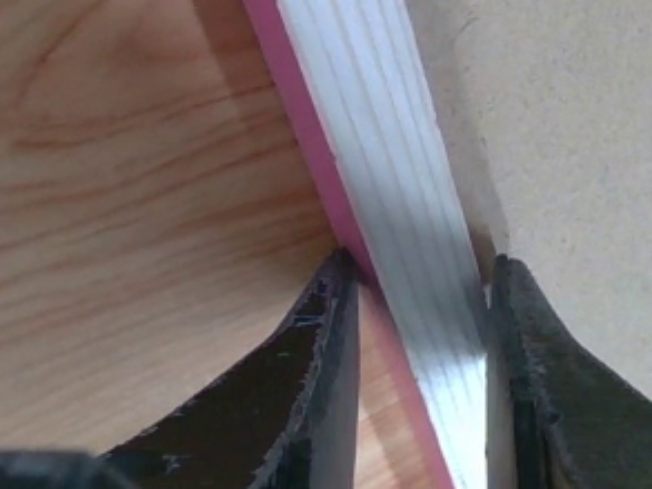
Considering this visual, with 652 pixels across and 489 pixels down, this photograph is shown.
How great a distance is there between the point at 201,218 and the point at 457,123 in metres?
0.040

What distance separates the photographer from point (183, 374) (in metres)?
0.154

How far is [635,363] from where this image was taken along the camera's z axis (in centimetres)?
19.0

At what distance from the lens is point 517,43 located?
0.137 metres

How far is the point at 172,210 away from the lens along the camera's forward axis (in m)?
0.136

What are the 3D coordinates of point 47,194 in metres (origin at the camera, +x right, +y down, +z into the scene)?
(-0.035, -0.007, 0.128)

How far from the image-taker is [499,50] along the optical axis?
0.448 feet

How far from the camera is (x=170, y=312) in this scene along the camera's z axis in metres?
0.146

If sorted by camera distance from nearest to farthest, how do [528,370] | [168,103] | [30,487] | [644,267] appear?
[30,487] → [528,370] → [168,103] → [644,267]

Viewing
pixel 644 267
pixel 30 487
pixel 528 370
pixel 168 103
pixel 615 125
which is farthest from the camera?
pixel 644 267

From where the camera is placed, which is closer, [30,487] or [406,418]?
[30,487]

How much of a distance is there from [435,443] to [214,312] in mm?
49

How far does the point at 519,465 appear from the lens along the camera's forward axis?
87 mm

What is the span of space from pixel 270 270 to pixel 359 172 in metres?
0.025

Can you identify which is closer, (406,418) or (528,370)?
(528,370)

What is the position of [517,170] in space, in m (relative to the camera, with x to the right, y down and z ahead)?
(0.031, -0.012, 0.151)

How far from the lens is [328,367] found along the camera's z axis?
10.1 cm

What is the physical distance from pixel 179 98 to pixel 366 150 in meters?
0.026

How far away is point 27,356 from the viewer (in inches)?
5.54

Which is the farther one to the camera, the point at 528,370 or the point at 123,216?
the point at 123,216

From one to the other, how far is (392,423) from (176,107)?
7.9 cm

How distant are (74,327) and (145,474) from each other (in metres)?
0.072

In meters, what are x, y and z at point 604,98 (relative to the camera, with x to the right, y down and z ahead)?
(0.045, -0.023, 0.149)
